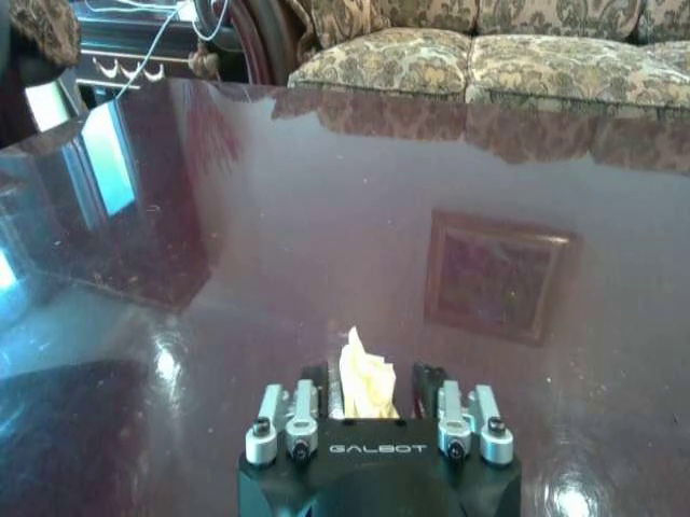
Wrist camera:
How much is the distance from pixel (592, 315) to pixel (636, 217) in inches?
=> 6.3
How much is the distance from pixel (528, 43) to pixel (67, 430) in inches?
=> 53.4
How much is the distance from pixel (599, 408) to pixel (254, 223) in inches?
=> 12.2
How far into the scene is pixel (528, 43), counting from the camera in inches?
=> 45.1
